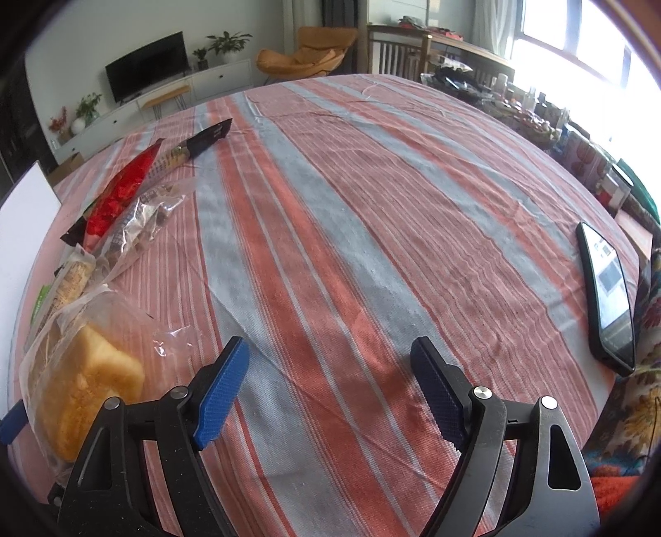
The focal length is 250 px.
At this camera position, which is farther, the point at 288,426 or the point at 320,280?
the point at 320,280

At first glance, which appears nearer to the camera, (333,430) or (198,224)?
(333,430)

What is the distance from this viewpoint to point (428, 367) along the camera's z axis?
0.093 m

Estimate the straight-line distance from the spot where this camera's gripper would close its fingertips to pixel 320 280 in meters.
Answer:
0.038

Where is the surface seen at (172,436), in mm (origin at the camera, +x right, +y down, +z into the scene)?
(-44, 45, 50)

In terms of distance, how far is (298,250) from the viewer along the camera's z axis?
163mm

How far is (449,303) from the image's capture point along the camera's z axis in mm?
136

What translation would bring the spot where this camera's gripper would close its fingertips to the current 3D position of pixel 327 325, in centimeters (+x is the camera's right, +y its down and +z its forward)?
(-0.1, -0.9, 0.3)

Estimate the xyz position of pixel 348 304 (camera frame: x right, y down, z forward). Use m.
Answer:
(0.011, 0.017, 0.139)

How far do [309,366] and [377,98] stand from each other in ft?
1.462

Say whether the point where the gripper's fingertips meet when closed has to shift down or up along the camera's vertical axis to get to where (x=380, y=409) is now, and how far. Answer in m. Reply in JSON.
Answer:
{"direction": "down", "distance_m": 0.027}

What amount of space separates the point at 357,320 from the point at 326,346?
0.073 feet

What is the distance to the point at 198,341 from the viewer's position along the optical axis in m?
0.127

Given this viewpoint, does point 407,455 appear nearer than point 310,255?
Yes

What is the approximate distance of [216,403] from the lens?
2.96 inches

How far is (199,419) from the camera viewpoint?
0.062 metres

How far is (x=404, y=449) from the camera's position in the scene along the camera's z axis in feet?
0.304

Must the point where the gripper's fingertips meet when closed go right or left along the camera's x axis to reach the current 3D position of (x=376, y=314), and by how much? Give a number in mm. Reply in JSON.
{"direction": "right", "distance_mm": 25}

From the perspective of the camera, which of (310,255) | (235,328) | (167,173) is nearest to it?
(235,328)

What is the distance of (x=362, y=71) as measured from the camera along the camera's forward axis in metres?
1.856

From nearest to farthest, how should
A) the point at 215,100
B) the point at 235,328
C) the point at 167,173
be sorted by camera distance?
1. the point at 235,328
2. the point at 167,173
3. the point at 215,100

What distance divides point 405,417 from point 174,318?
0.142m

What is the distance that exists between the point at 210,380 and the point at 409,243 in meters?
0.142

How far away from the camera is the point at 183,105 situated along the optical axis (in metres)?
1.831

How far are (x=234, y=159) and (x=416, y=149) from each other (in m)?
0.199

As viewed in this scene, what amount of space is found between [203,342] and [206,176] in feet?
0.581

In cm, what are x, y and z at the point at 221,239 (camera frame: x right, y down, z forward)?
(-7.7, -2.5, 17.1)
